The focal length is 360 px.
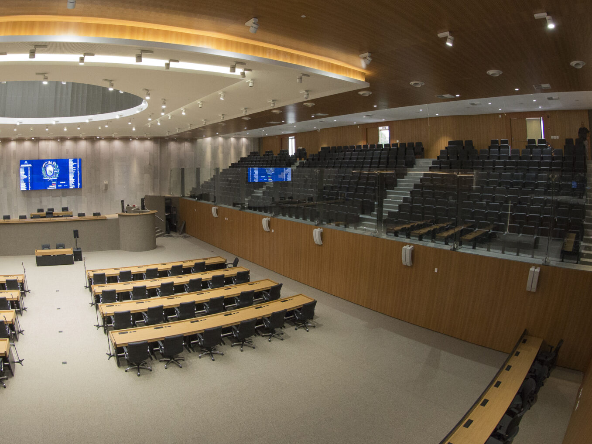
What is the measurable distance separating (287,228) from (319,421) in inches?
274

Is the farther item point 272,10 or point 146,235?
point 146,235

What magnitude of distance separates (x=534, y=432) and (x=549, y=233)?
132 inches

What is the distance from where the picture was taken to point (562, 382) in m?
6.74

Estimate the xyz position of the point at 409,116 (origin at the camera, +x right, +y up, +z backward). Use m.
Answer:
(4.86, 4.91, -17.28)

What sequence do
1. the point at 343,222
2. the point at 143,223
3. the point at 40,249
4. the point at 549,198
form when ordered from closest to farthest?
the point at 549,198 < the point at 343,222 < the point at 40,249 < the point at 143,223

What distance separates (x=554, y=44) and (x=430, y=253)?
4.20 metres

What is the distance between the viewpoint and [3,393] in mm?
5200

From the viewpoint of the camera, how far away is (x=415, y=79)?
8.41 m

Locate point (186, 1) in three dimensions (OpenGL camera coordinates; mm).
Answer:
(-1443, 2850, -4245)

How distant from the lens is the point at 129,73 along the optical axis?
6.34 m

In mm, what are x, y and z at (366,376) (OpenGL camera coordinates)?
(1006, -2420, -6484)

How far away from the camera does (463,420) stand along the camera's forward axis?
15.6ft

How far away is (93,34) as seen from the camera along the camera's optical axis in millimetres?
4490

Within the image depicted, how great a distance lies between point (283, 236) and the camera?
11.9 metres

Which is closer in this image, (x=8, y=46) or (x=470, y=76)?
(x=8, y=46)

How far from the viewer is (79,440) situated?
14.4 ft

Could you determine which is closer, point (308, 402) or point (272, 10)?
point (272, 10)

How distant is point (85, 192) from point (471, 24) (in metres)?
19.7

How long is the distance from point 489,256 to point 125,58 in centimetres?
758

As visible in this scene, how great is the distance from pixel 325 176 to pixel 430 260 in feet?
11.9

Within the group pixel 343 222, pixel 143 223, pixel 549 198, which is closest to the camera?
pixel 549 198

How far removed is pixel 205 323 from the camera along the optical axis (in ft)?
23.5
